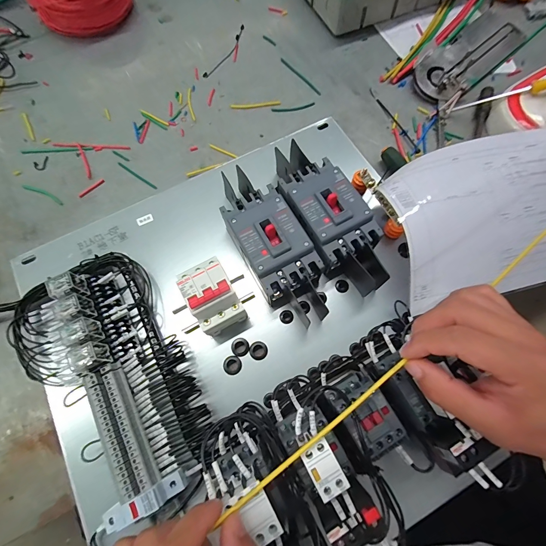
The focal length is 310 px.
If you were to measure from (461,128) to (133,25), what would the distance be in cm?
67.0

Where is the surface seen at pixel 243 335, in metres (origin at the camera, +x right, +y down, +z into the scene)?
(-0.037, 0.080, 0.387)

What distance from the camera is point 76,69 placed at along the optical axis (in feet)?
1.92

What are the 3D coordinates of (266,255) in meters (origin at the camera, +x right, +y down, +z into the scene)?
(-0.007, -0.021, 0.353)

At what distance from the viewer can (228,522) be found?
0.20 m

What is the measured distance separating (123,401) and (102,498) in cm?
11.9

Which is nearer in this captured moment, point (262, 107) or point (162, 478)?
point (162, 478)

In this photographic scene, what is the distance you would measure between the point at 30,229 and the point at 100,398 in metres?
0.31

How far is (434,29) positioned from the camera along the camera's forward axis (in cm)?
57.9

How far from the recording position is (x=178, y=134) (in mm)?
523

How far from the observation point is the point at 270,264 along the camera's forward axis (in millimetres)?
350

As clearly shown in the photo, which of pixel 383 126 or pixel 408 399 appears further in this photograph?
pixel 383 126

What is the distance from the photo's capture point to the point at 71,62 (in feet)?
1.95

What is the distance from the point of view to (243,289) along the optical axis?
408 millimetres

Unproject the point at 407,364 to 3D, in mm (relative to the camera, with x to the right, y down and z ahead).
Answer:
(109, 74, 247)

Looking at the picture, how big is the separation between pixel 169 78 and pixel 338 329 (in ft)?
1.79

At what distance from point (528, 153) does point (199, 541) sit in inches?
21.17

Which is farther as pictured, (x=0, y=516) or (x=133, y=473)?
(x=0, y=516)

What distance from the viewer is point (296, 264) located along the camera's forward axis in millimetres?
366

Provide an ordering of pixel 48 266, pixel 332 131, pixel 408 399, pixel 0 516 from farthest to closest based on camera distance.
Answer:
pixel 332 131 > pixel 48 266 > pixel 0 516 > pixel 408 399

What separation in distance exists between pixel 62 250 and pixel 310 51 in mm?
556

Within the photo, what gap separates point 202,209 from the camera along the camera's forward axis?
449mm

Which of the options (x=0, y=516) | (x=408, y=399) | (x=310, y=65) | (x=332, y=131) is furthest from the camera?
(x=310, y=65)
